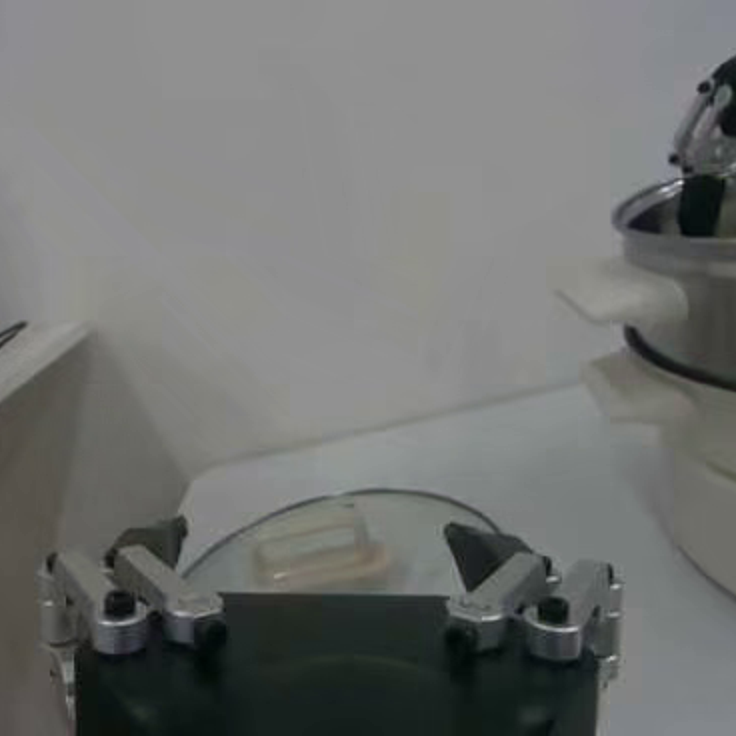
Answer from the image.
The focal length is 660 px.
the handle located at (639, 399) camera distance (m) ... 0.359
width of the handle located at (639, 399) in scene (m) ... 0.036
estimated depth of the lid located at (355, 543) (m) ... 0.466
